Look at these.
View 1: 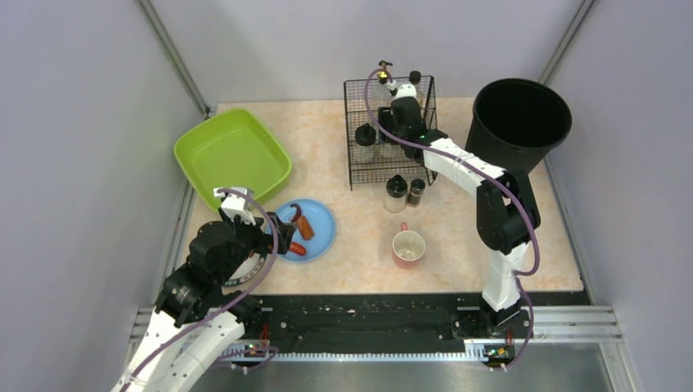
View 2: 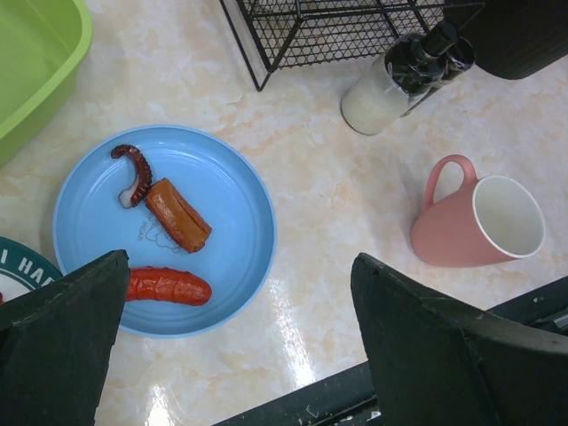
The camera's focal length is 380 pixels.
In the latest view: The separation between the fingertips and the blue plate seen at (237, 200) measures 244 millimeters.
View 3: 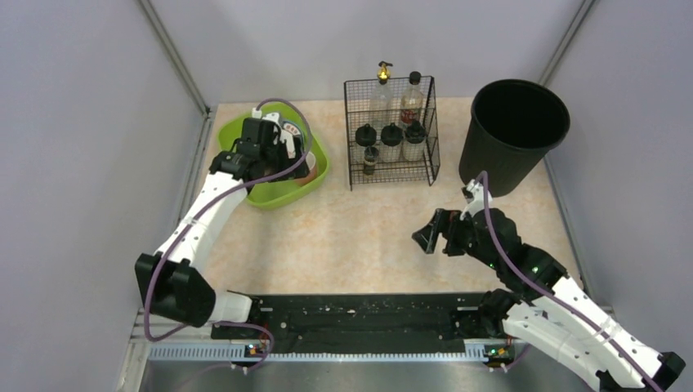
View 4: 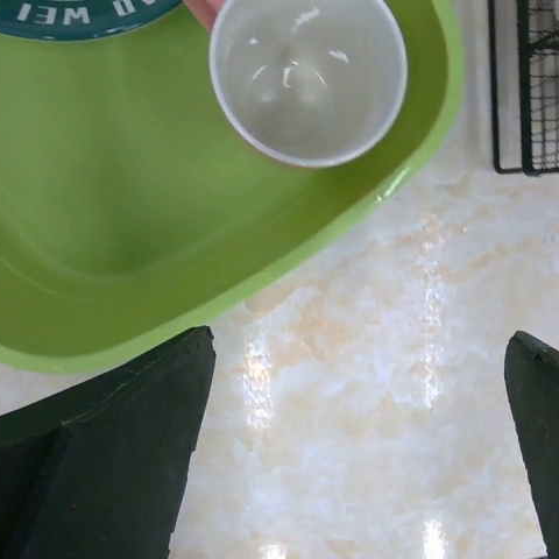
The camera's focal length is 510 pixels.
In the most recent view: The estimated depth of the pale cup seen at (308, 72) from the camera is 304 millimeters.
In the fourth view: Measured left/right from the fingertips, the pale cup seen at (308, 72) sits 28 millimeters left.
